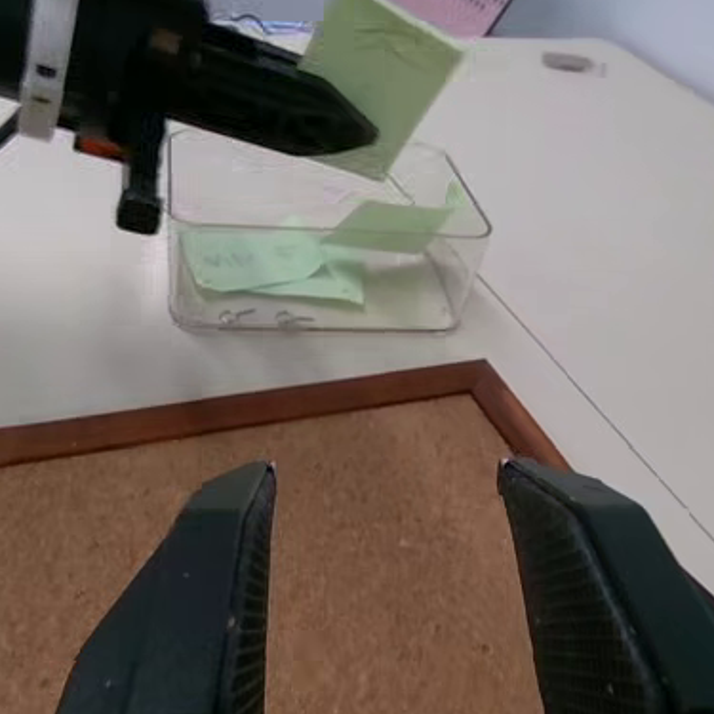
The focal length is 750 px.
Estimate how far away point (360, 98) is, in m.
0.249
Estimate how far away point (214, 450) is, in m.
0.284
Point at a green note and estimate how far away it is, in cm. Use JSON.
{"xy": [381, 56], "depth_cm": 24.0}
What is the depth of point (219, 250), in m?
0.349
